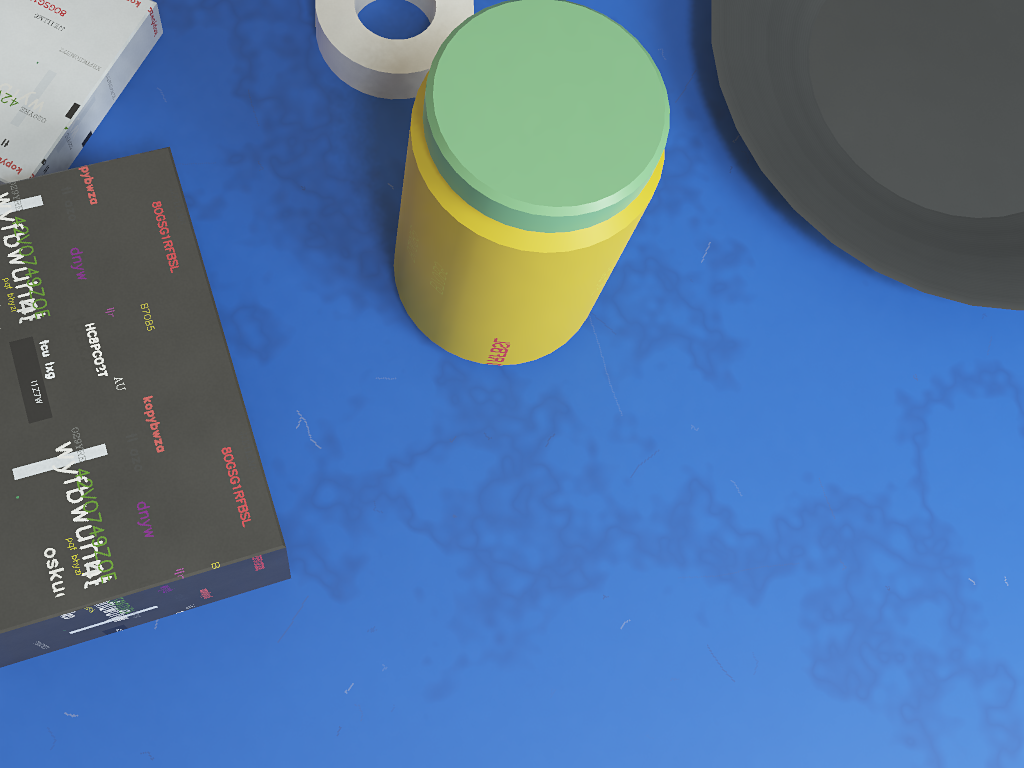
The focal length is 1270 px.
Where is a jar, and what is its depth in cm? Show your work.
Pixel: (525, 176)
Endpoints: (410, 125), (630, 235)
Apparent size = √((630 − 410)² + (235 − 125)²) = 246 px
True size ≈ 7.4 cm
Distance from the camera = focal length × true size ÷ apparent size = 1270 × 7.4 ÷ 246 = 38.2 cm
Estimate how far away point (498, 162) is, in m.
0.357
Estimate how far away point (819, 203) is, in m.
0.495
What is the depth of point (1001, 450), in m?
0.494
